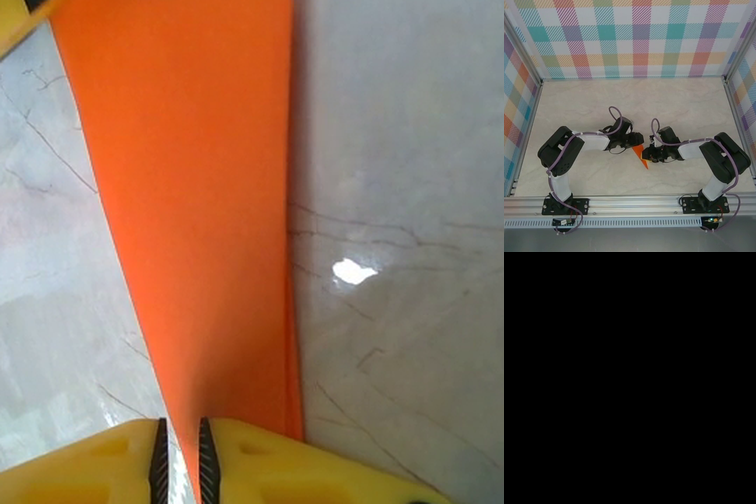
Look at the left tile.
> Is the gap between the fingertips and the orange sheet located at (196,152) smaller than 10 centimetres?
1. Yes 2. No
1. Yes
